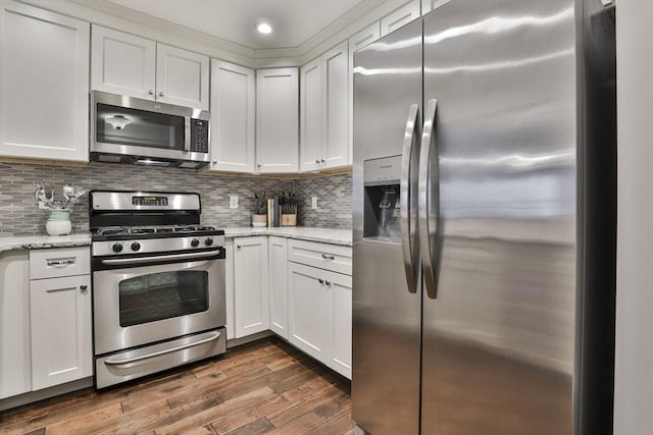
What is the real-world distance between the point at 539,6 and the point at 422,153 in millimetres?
498

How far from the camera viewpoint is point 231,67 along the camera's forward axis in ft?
9.21

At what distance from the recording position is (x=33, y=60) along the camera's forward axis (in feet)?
6.68

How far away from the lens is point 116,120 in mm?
2295

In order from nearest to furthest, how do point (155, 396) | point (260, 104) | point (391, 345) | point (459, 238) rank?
point (459, 238)
point (391, 345)
point (155, 396)
point (260, 104)

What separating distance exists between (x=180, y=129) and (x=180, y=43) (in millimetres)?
660

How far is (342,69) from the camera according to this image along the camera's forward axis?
245cm

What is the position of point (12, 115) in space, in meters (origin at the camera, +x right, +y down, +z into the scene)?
(-1.84, -0.60, 1.99)

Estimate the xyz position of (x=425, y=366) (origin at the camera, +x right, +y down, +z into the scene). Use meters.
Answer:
(0.36, 0.55, 1.24)

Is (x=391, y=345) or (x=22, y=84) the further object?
(x=22, y=84)

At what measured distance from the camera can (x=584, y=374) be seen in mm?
907

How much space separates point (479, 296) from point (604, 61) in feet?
2.57

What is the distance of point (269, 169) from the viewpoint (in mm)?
2951

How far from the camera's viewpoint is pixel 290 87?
289cm

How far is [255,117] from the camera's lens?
2951 millimetres

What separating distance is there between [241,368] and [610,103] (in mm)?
2374

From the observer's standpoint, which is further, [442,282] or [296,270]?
[296,270]

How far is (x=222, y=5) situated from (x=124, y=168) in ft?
4.54

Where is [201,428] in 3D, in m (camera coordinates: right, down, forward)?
(-0.62, 1.05, 1.68)

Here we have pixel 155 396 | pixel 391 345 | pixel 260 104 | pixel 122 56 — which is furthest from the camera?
pixel 260 104

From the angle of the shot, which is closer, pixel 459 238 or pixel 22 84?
pixel 459 238

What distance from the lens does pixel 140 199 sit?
2.56 metres

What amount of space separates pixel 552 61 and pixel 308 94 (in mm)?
2118
